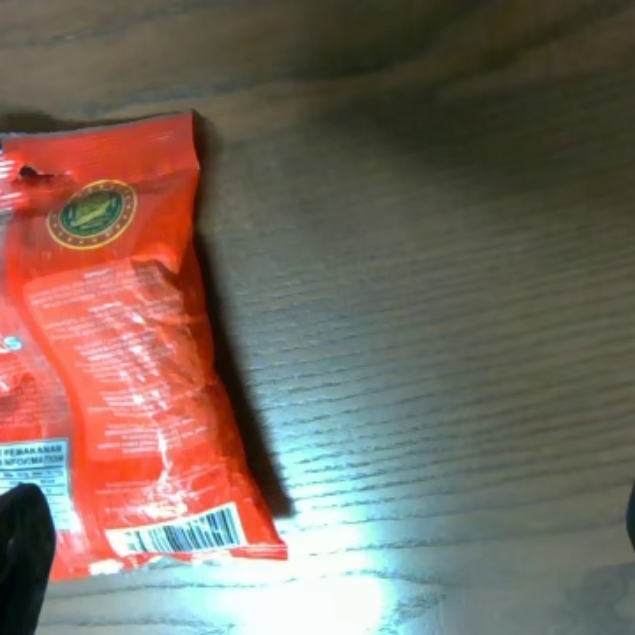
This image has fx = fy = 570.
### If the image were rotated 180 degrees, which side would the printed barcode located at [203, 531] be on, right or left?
right

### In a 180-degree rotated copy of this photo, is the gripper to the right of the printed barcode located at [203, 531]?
no

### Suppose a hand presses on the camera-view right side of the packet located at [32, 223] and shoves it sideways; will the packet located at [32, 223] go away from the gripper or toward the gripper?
away from the gripper

